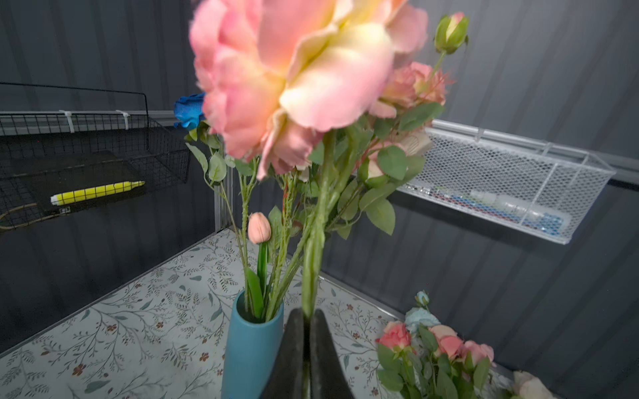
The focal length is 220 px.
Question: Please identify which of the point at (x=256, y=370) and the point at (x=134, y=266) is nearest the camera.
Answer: point at (x=256, y=370)

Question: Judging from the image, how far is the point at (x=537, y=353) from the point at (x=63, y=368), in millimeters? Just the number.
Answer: 951

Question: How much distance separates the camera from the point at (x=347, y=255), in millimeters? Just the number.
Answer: 670

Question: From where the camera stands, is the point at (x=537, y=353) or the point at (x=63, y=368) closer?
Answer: point at (x=63, y=368)

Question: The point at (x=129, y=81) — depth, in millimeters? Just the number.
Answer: 489

